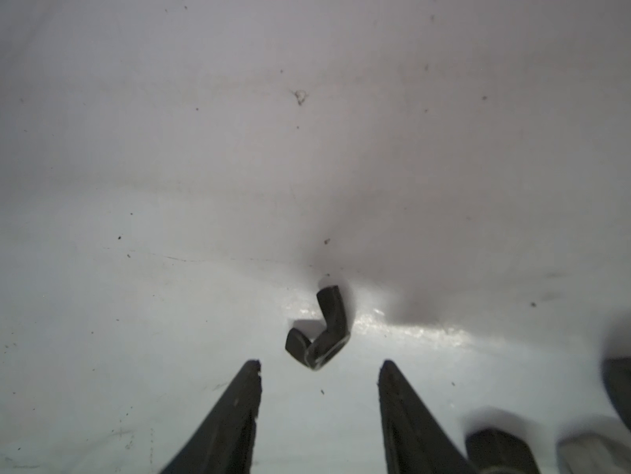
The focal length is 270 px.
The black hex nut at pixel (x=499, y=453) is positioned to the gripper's right.
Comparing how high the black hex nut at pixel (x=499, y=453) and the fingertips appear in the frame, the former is lower.
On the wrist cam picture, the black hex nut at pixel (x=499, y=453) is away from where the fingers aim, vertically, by 2.8 cm down.
